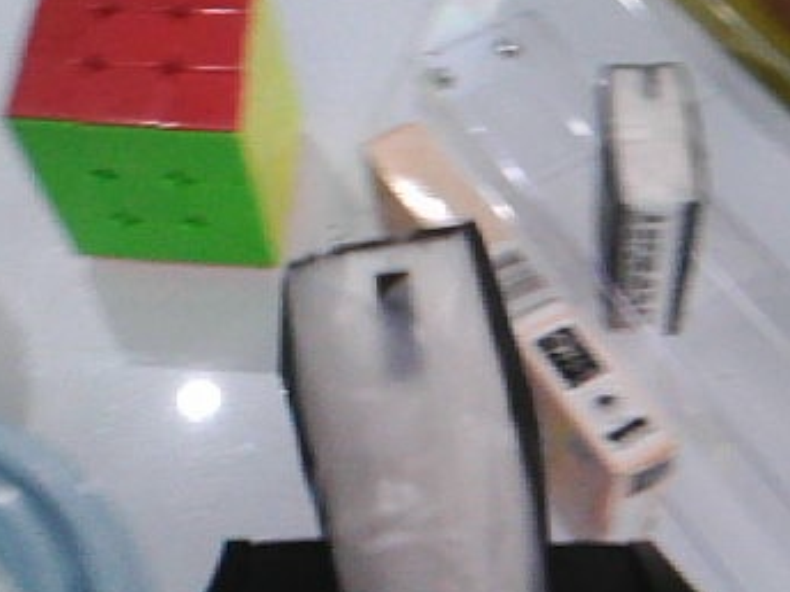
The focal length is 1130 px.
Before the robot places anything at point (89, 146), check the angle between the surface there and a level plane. 90 deg
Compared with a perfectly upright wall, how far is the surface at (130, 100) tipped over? 89 deg
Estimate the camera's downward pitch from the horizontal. 58 deg
